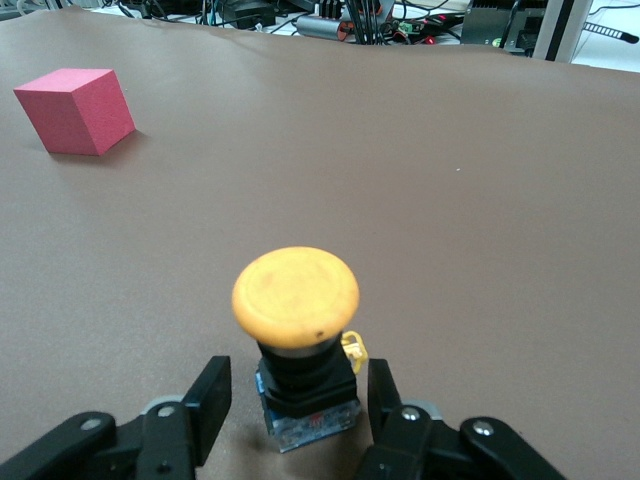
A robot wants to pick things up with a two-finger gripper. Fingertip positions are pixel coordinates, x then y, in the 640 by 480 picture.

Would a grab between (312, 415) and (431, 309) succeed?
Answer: No

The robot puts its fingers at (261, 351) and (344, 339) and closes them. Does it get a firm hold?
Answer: No

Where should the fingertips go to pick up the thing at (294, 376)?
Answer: [[215, 357], [388, 333]]

